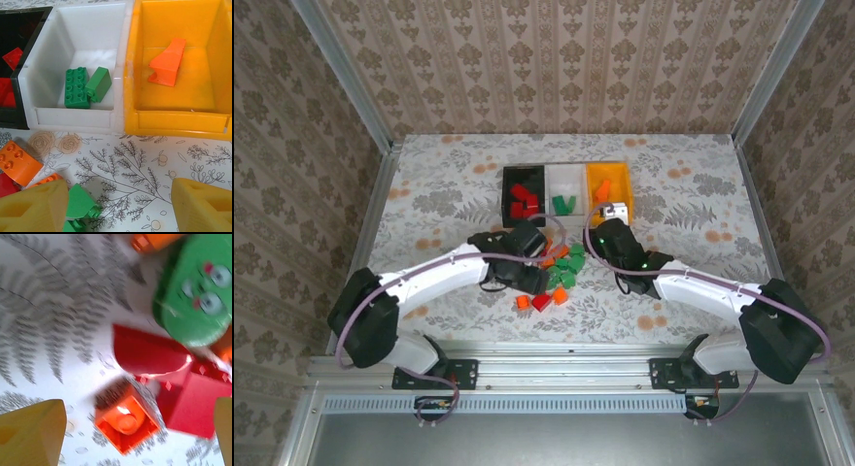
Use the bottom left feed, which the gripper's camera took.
Prompt: For a straight-on approach to the small orange brick @ (x=125, y=418), what lateral and vertical repositioning does the gripper need first?
Response: left by 0.9 cm, down by 5.2 cm

Prompt: Which way is the red brick @ (x=196, y=401), left or right of the gripper jaws?
Response: right

Prompt: Would a 8 cm advance of the TCP along its approach vector fall short of the red brick @ (x=196, y=401)? Yes or no?
Response: no

Prompt: Suppose you drive the end effector forward by 2.1 cm. Would you still come up short of the small orange brick @ (x=125, y=418)? Yes or no?
Response: yes

